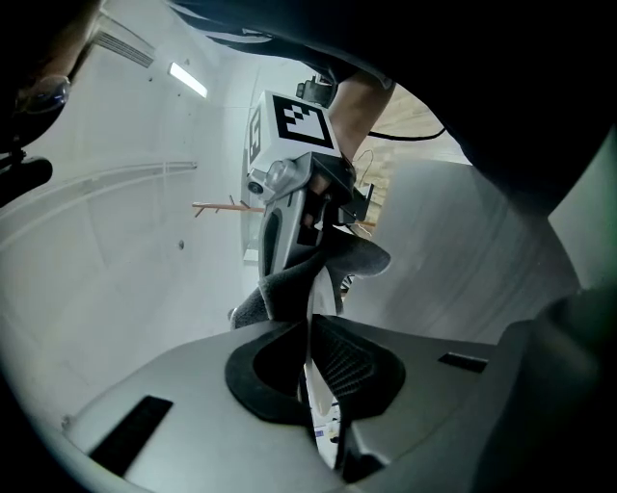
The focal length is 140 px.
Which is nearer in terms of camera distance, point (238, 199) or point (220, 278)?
point (238, 199)

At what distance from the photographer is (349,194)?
13.3 centimetres

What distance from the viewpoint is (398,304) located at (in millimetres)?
381

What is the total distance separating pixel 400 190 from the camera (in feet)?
1.362

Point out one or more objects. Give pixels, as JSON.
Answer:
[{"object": "cloth", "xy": [321, 263]}]

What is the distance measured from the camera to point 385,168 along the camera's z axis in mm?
1566

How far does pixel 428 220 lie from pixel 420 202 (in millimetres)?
60

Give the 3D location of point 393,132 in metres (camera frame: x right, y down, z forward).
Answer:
(1.050, -1.371, 1.390)

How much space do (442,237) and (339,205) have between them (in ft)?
1.005

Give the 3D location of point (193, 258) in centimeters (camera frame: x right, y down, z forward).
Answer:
(-336.2, 44.8, 360.8)

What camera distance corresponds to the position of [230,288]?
4.771 metres

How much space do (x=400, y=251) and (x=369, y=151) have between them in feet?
7.170

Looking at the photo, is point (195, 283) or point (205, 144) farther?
point (195, 283)

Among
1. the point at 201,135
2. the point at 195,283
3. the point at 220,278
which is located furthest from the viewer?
the point at 220,278

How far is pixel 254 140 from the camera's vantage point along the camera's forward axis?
11.8cm

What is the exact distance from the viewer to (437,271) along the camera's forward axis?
0.277 m

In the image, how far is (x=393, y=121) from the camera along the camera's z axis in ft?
4.487

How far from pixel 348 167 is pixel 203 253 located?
16.631ft
